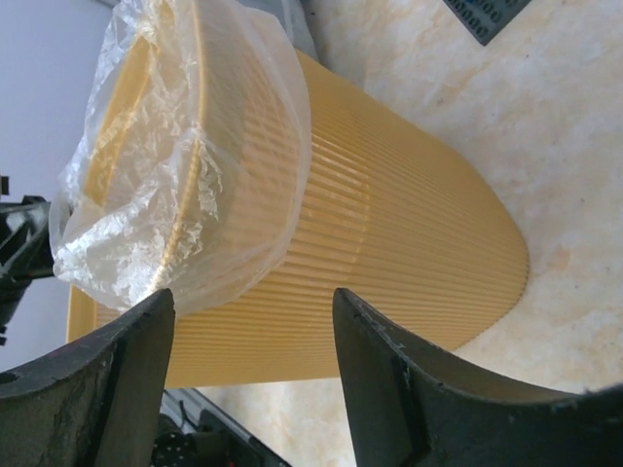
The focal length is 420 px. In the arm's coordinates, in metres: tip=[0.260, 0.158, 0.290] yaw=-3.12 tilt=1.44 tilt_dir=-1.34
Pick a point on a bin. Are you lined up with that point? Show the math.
Bin: at (408, 237)
Spot straight below the gripper: (594, 363)
Offset right in the picture ≈ -0.017 m
Offset up in the picture ≈ 0.060 m
Picture right, in the arm's axes = (cos(yaw), sin(yaw)) = (cos(-3.12), sin(-3.12)) = (-1.000, -0.022)
Picture up, in the arm's axes = (-sin(yaw), cos(yaw)) = (0.022, -1.000)
Move = offset right × picture right + offset up × picture up = -0.017 × (-1.000, -0.022) + 0.060 × (0.022, -1.000) = (0.018, -0.060) m
Goal = tip + move = (0.260, 0.158) + (0.018, -0.060) = (0.278, 0.098) m
Distance to move = √(0.018² + (-0.060)²) = 0.063 m
Lined up (within 0.02 m)? 0.063 ≥ 0.02, so no
